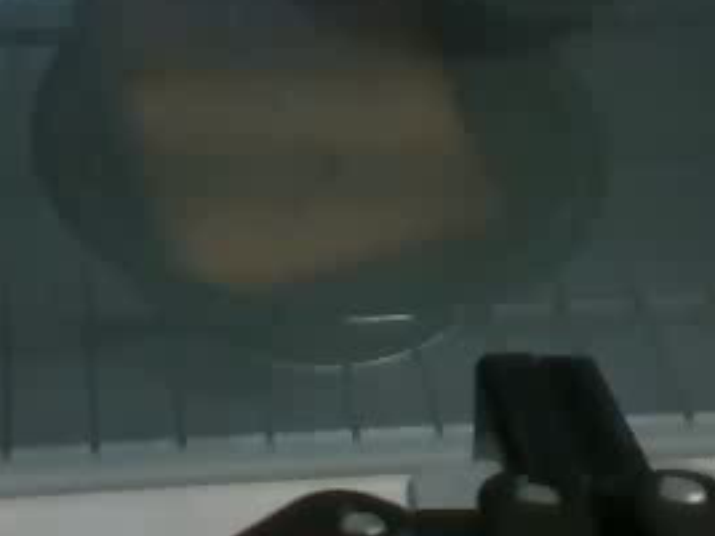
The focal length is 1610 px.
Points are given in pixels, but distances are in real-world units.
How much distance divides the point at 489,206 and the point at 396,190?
22 mm

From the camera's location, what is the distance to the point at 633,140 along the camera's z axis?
35.0cm

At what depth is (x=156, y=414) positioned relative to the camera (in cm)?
37.8

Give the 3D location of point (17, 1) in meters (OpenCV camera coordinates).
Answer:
(-0.064, -0.050, 0.298)

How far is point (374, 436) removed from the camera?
0.391 m

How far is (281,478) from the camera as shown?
388 mm

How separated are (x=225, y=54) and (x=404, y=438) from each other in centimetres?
11.6

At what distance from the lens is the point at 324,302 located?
0.371 metres

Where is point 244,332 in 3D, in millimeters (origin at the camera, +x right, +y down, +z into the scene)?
(-26, 15, 373)

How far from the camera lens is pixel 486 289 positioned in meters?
0.375

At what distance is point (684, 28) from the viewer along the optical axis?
32.8cm

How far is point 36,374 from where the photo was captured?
36.3cm

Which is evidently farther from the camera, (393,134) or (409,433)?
(409,433)

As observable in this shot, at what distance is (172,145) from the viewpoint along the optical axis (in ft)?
1.097

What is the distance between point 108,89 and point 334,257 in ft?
0.232

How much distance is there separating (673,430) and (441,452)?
0.058 m

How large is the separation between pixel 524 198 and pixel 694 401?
0.079 meters

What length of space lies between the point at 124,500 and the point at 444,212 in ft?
0.333

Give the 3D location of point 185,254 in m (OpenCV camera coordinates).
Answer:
(-0.038, -0.003, 0.355)
